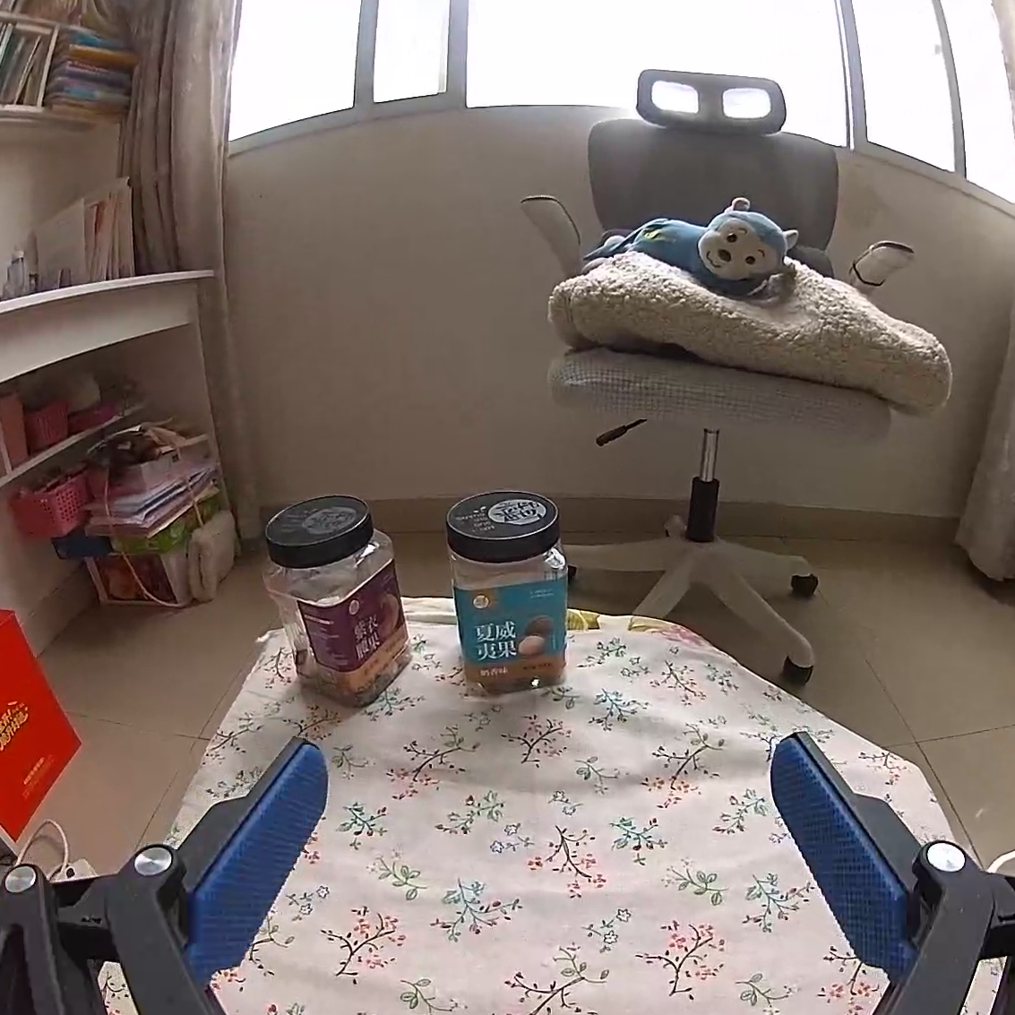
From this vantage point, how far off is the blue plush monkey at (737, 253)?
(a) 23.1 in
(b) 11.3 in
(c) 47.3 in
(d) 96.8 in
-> (a) 23.1 in
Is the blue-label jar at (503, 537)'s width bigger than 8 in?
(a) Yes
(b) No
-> (b) No
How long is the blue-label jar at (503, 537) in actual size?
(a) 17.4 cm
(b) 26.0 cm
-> (a) 17.4 cm
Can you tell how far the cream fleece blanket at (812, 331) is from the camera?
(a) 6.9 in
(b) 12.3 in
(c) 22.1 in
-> (c) 22.1 in
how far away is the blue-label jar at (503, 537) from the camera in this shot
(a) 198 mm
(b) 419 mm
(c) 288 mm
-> (b) 419 mm
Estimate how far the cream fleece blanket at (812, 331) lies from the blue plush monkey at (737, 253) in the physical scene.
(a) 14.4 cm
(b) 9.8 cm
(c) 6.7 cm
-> (a) 14.4 cm
